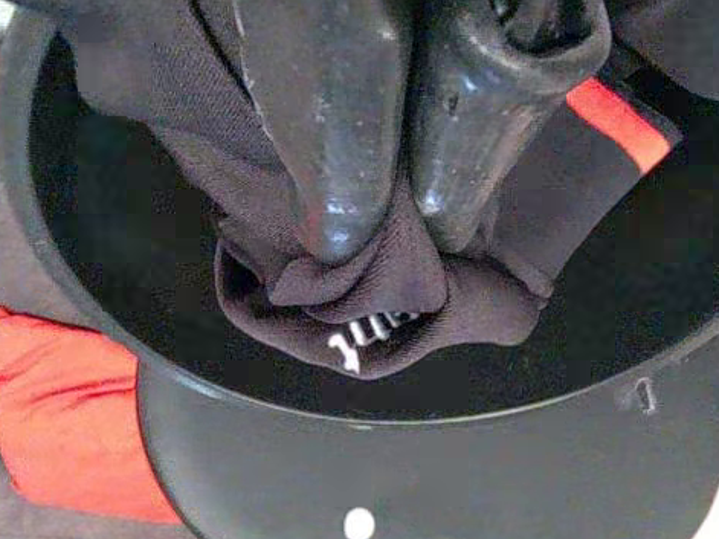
**Checking: how far is the dark garment located at (371, 295) from my camera right now (inches)? Round it. Answer in JSON.**
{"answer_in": 3}

**Quick one: depth of the surface at (431, 461) (inches)? Round it. Answer in JSON.**
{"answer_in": 15}

**Next: the surface at (205, 66) or the surface at (399, 139), which is closer to the camera? Answer in JSON.**
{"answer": "surface at (399, 139)"}

